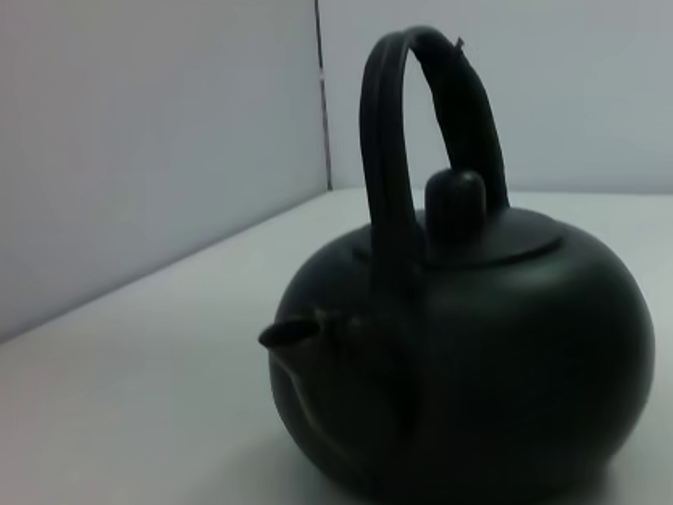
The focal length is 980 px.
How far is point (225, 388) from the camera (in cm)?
45.2
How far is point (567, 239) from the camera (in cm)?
32.9
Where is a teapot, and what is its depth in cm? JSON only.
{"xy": [467, 370], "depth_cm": 29.3}
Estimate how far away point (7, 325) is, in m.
0.537
